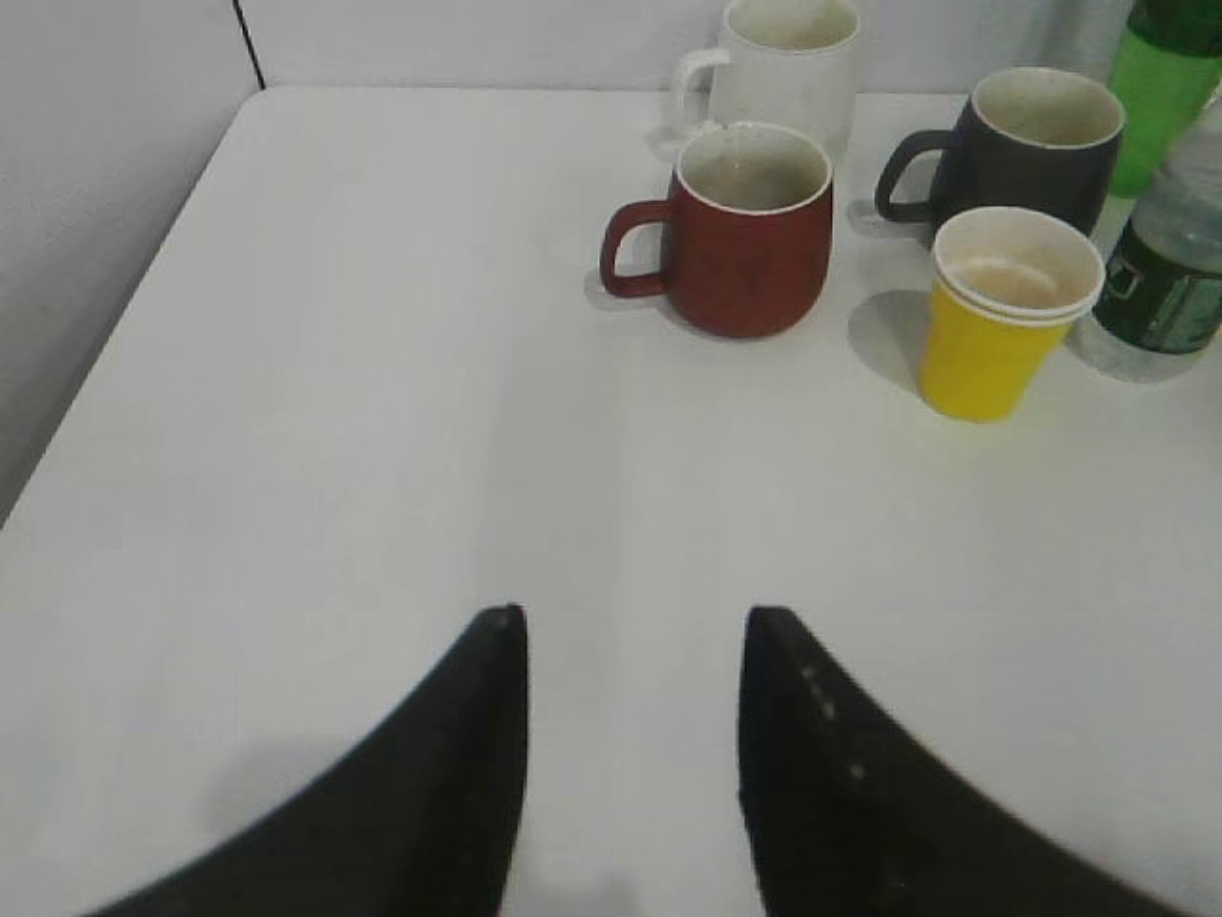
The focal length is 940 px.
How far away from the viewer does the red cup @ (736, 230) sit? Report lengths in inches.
Maybe 17.5 inches.
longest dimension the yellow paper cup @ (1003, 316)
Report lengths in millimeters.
I'd put the yellow paper cup @ (1003, 316) at 96 millimeters.
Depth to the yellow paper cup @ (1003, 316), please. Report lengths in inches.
Roughly 15.7 inches.
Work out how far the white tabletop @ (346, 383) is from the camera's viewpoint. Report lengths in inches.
I'd estimate 18.8 inches.
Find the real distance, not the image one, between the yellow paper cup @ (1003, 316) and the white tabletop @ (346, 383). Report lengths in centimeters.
Around 31.1 centimeters.
